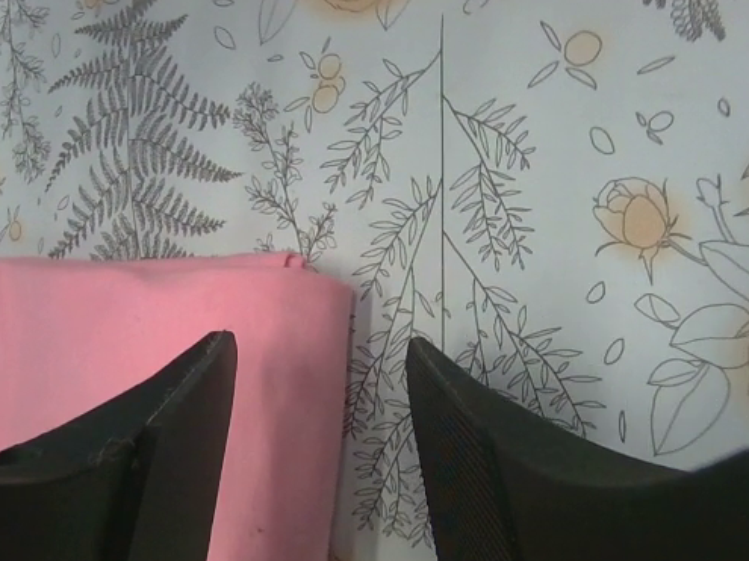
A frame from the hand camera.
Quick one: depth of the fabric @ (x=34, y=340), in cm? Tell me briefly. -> Roughly 22.5 centimetres from the viewpoint.
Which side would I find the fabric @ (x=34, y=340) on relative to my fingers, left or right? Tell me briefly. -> The answer is left.
